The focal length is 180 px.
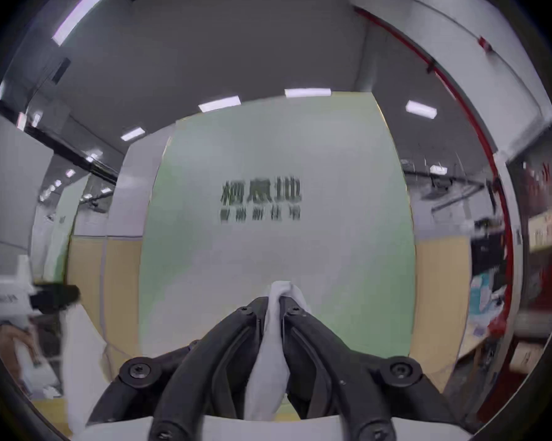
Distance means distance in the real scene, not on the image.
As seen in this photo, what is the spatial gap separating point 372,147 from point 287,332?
2.573ft

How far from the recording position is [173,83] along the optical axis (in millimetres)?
2489

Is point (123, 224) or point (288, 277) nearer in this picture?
point (288, 277)

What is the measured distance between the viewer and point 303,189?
2.060 ft

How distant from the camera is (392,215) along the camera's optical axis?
1.812ft

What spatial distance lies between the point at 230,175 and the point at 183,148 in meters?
0.346

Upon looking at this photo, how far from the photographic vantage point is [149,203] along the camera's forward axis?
0.705 metres

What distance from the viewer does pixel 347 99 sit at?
2.410 ft

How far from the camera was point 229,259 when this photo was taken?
1.928 ft

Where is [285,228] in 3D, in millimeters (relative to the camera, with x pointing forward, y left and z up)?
(596, -34, -27)

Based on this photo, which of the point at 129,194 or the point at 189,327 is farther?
the point at 129,194

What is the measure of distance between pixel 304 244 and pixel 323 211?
0.135 metres

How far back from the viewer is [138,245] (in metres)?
0.654

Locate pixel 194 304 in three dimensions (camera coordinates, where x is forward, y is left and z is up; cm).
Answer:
(55.2, 29.9, -30.7)

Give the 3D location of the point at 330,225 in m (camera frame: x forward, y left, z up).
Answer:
(0.579, -0.184, -0.016)

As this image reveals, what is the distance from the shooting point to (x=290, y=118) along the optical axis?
0.732m

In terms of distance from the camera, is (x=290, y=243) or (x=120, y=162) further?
(x=120, y=162)

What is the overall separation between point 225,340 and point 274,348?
0.116 ft

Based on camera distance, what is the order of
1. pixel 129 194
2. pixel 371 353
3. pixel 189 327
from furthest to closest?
pixel 129 194, pixel 189 327, pixel 371 353

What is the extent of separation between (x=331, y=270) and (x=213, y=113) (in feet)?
3.118

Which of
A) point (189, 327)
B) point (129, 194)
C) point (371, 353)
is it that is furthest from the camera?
point (129, 194)

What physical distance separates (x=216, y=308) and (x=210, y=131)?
797mm

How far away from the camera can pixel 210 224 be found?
0.633 metres
